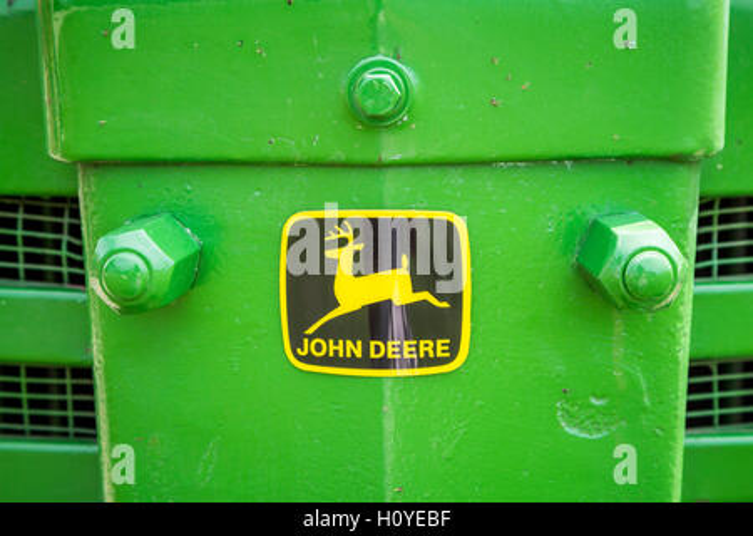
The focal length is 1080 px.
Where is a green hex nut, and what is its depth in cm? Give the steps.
Location: (633, 262)
Edge pixels: (588, 231), (678, 292)
Size in the image = √((678 − 588)² + (292 − 231)²) = 109 px
True size ≈ 4.2 cm
Distance = focal length × true size ÷ size in the image = 1080 × 4.2 ÷ 109 = 41.6 cm
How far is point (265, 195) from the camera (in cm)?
44.1
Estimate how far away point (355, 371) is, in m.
0.443
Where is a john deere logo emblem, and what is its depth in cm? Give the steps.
Location: (375, 292)
Edge pixels: (280, 287), (469, 297)
Size in the image = √((469 − 280)² + (297 − 287)²) = 189 px
True size ≈ 7.6 cm
Distance = focal length × true size ÷ size in the image = 1080 × 7.6 ÷ 189 = 43.4 cm
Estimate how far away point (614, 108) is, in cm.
42.7
